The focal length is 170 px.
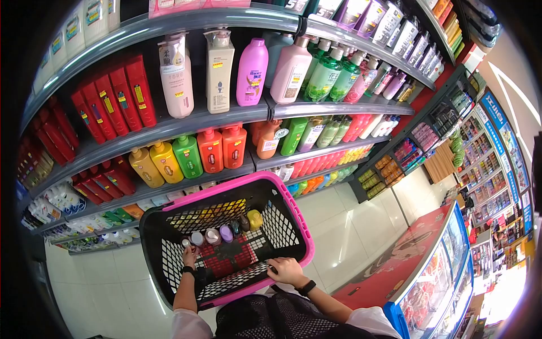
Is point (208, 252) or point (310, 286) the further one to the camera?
point (208, 252)

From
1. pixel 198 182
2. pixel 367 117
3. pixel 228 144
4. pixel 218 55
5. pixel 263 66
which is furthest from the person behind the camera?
pixel 367 117

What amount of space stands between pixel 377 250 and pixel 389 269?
50.3 centimetres

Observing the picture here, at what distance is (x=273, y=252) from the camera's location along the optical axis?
86.4 centimetres

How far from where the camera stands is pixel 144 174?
49.1 cm

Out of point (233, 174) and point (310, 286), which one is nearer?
point (310, 286)

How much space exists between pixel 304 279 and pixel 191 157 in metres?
0.551

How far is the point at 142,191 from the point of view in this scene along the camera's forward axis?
22.41 inches

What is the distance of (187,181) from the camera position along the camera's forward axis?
66.5 cm

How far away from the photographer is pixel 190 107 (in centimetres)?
38.8

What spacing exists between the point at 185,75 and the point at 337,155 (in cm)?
108.5

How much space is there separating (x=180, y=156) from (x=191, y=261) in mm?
397

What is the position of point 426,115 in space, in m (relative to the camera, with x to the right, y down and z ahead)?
(1.126, -0.465, 0.935)

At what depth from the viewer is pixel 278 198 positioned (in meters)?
0.697

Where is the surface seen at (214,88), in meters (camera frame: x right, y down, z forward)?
(-0.162, -0.209, 0.359)

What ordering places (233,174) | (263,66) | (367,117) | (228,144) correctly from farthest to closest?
1. (367,117)
2. (233,174)
3. (228,144)
4. (263,66)

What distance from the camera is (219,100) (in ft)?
1.293

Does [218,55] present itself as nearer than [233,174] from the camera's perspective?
Yes

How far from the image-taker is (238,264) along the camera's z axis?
0.866m

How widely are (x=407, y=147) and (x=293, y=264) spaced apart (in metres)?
1.357

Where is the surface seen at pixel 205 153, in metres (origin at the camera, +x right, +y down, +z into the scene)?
(-0.271, -0.079, 0.570)

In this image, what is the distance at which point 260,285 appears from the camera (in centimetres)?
45.7

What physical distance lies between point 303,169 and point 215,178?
57.8cm
